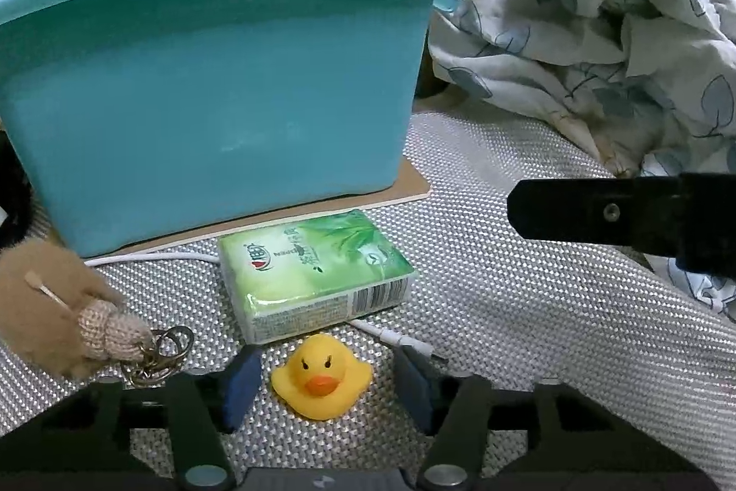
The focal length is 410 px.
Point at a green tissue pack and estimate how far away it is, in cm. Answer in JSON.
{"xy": [313, 276], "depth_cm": 16.5}
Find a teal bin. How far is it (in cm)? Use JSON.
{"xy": [206, 92], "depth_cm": 17.2}
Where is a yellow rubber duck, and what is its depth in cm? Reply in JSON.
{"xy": [323, 378], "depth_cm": 14.0}
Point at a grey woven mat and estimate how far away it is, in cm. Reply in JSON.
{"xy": [525, 328], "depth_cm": 17.5}
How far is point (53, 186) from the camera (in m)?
0.173
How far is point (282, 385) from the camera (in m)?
0.150
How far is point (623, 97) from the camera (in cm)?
23.9
